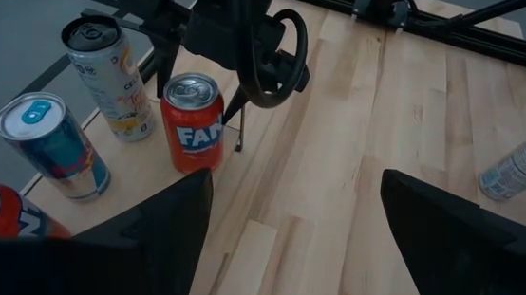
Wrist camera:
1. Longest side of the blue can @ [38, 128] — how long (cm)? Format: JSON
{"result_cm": 13.4}
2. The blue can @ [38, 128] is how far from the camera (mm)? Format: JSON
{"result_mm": 256}
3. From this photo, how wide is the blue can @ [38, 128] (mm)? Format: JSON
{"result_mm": 55}
